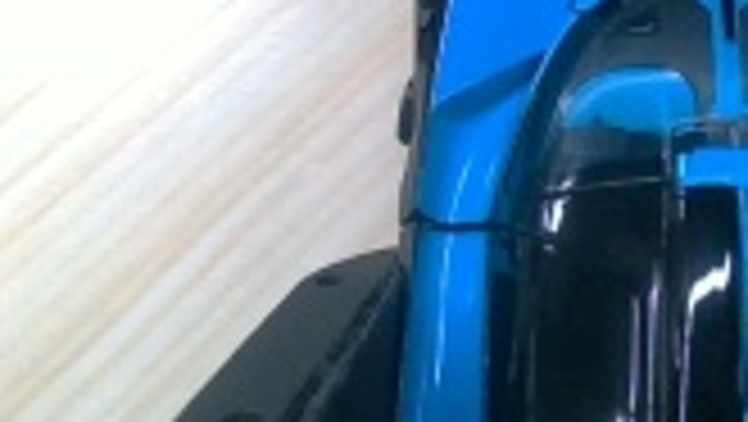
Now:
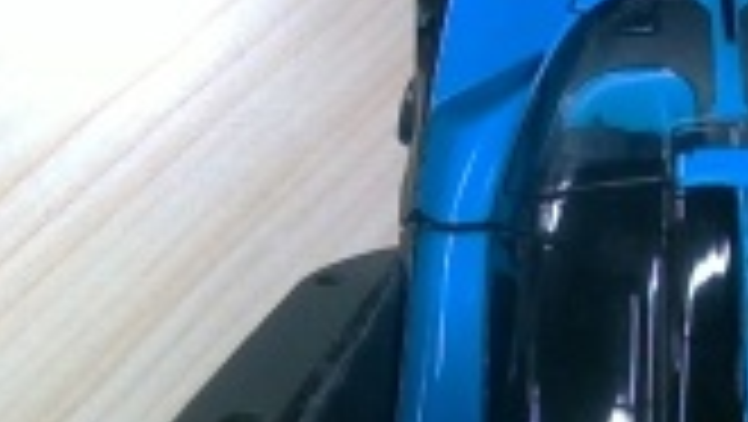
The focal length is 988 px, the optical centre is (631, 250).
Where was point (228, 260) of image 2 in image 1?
[257, 192]
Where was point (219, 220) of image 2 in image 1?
[247, 148]
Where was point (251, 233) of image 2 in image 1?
[282, 164]
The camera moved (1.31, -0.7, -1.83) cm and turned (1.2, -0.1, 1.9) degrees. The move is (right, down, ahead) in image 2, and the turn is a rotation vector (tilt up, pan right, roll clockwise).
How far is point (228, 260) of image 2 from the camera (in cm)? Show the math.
In image 1: (257, 192)
Lens distortion: small
With the camera's turn undone = (257, 192) rotated by (-1.2, 0.1, -1.9) degrees = (258, 225)
Parallax in y = 225 - 260 = -35 px
Pixels from centre = 225 - 250 = -25 px
Depth = (focal length * move down - pixels from centre * move ahead) / parallax = (988 * (-0.7) - (-25) * (-1.83)) / (-35) = (-691.6 - 45.75) / (-35) = -737.35 / (-35) = 21.1 cm
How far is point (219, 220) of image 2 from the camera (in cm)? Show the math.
In image 1: (247, 148)
Lens distortion: small
With the camera's turn undone = (247, 148) rotated by (-1.2, 0.1, -1.9) degrees = (247, 182)
Parallax in y = 182 - 220 = -38 px
Pixels from centre = 182 - 250 = -68 px
Depth = (focal length * move down - pixels from centre * move ahead) / parallax = (988 * (-0.7) - (-68) * (-1.83)) / (-38) = (-691.6 - 124.44) / (-38) = -816.04 / (-38) = 21.5 cm
